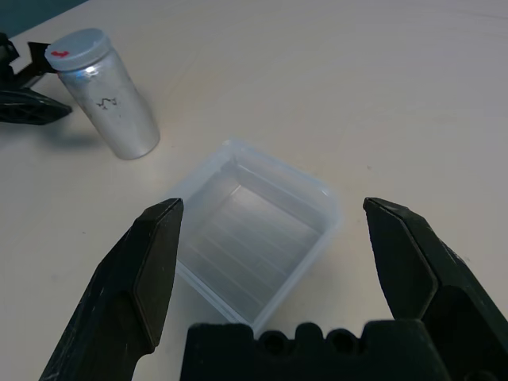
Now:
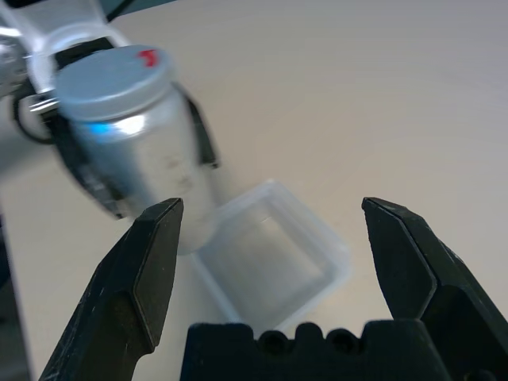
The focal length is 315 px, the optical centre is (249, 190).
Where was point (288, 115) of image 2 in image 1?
[235, 74]
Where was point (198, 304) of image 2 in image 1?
[174, 301]
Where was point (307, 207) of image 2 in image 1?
[277, 161]
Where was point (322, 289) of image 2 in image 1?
[315, 245]
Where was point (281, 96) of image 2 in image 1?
[223, 57]
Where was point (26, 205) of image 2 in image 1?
out of view
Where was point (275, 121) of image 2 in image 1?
[222, 83]
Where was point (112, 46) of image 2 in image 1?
out of view
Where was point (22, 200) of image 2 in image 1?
out of view
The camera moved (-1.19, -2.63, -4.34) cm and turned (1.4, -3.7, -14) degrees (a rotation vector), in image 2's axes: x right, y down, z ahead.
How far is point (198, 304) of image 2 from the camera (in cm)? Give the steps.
In image 1: (174, 301)
Lens distortion: small
Corrected for the turn = (174, 301) rotated by (-1.4, 3.7, 14) degrees = (169, 289)
Disparity in x = 169 - 198 = -29 px
Pixels from centre = 169 - 249 = -80 px
Depth = (focal length * move right - pixels from centre * move ahead) / disparity = (315 * (-1.19) - (-80) * (-4.34)) / (-29) = (-374.85 - 347.2) / (-29) = -722.05 / (-29) = 24.9 cm
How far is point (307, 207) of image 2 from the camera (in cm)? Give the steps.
In image 1: (277, 161)
Lens distortion: small
Corrected for the turn = (277, 161) rotated by (-1.4, 3.7, 14) degrees = (303, 179)
Disparity in y = 179 - 207 = -28 px
Pixels from centre = 179 - 190 = -11 px
Depth = (focal length * move down - pixels from centre * move ahead) / disparity = (315 * (-2.63) - (-11) * (-4.34)) / (-28) = (-828.45 - 47.74) / (-28) = -876.19 / (-28) = 31.3 cm
